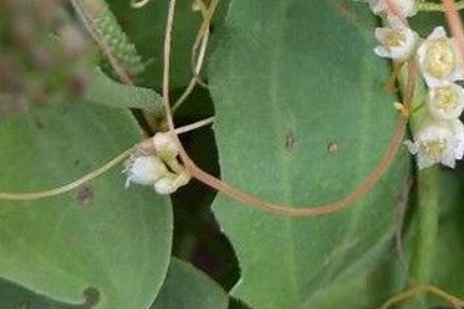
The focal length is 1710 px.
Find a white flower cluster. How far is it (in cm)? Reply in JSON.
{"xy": [439, 91], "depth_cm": 19.6}
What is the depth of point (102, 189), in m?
0.220
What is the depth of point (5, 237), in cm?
21.6
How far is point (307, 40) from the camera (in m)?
0.223
